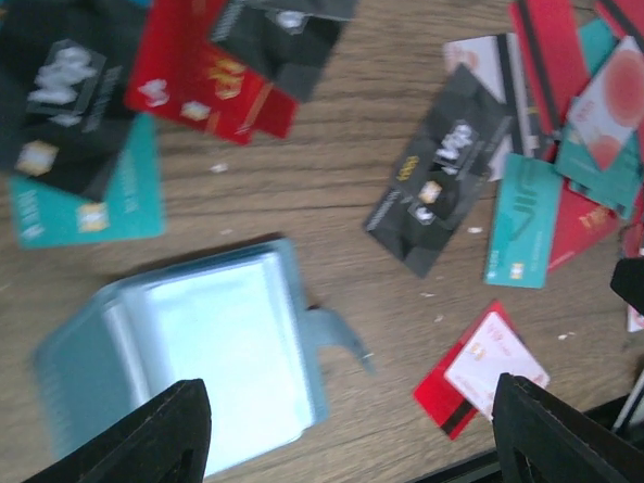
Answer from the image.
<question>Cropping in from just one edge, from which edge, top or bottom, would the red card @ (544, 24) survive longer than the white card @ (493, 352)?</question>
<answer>Bottom</answer>
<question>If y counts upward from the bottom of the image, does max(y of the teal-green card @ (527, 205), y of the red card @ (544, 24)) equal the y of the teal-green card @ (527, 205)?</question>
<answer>No</answer>
